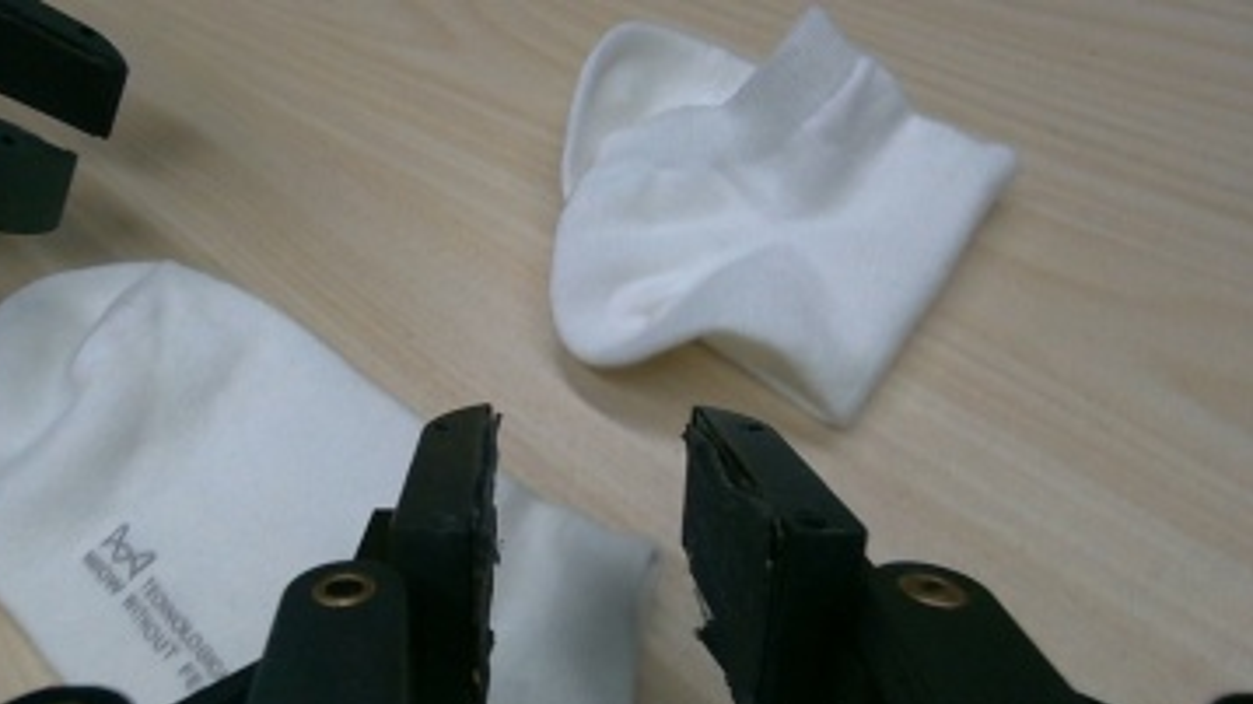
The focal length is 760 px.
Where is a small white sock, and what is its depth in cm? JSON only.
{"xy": [778, 201], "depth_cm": 16.9}
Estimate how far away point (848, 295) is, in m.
0.15
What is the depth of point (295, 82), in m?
0.23
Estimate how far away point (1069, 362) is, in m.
0.15
